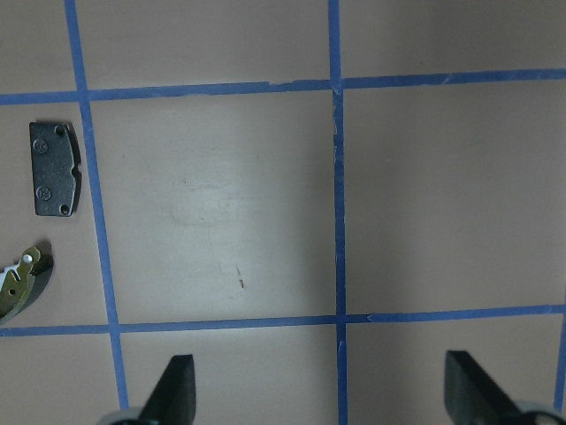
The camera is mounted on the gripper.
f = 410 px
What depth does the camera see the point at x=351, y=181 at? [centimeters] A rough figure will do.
40
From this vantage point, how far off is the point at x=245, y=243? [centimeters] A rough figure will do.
42
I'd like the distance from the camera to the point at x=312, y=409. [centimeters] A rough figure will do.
46
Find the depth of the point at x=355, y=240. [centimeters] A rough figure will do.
42
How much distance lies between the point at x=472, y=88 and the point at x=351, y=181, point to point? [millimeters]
142
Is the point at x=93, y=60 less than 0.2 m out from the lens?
no
